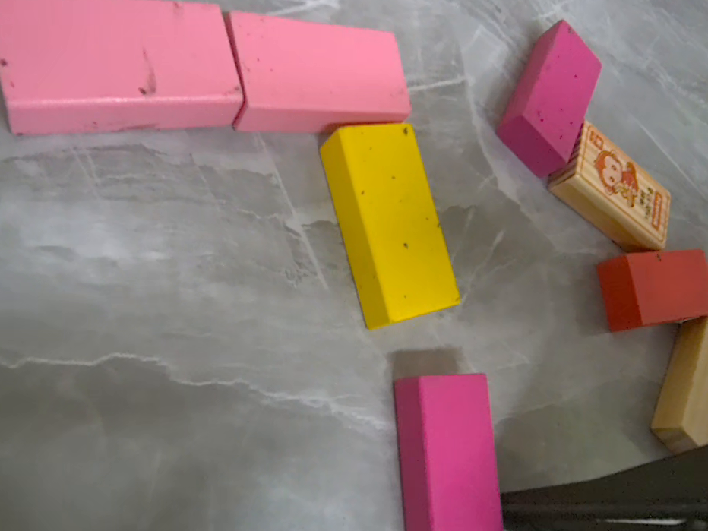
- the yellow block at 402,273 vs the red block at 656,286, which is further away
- The red block is more distant.
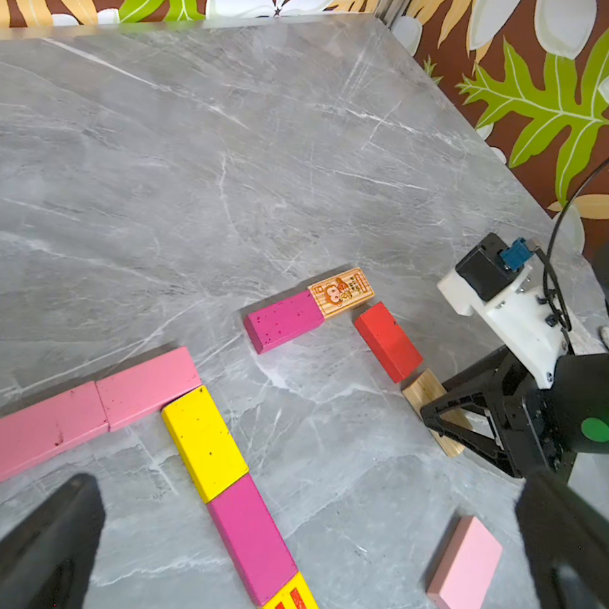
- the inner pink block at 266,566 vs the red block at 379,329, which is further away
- The red block is more distant.
